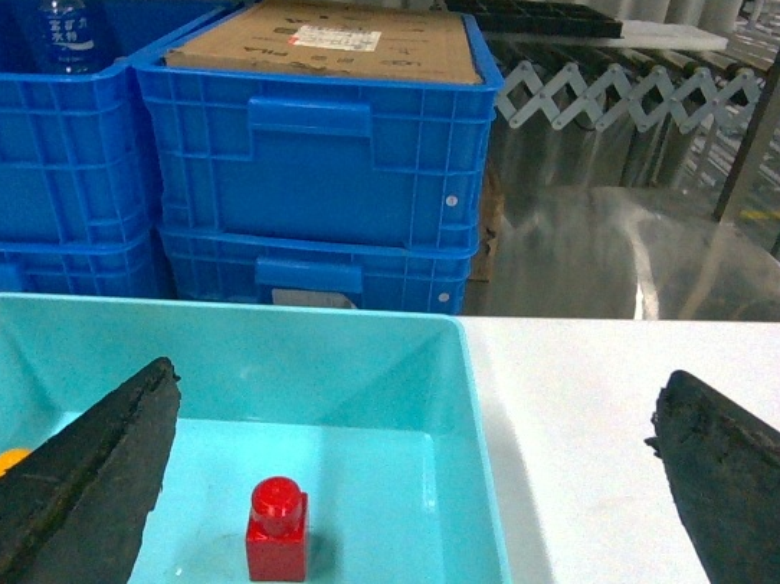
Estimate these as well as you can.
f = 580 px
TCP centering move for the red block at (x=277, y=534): left by 56 millimeters / down by 205 millimeters
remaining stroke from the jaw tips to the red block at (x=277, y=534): 106 millimeters
